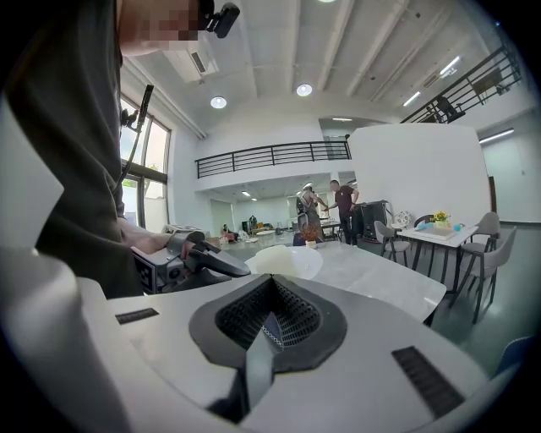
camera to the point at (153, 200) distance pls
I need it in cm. Its depth is about 279.4 centimeters.
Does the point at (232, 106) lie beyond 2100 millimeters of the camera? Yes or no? Yes
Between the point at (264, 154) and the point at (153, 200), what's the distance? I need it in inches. About 152.3 inches apart.
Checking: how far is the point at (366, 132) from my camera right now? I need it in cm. About 310.1 centimeters.
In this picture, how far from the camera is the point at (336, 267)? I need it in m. I'd estimate 0.725 meters.
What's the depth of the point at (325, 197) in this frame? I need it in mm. 6585 millimeters or so.
